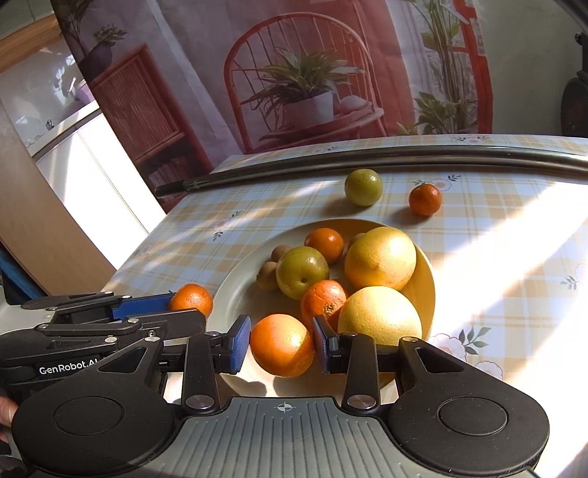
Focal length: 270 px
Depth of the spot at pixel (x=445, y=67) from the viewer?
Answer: 59.4cm
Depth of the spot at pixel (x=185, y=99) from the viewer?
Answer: 60.4cm
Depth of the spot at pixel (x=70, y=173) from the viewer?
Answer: 90.0cm
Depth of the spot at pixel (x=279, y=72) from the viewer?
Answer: 59.6cm
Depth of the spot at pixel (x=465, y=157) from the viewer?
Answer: 29.5cm
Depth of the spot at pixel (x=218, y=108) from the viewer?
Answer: 64.1cm
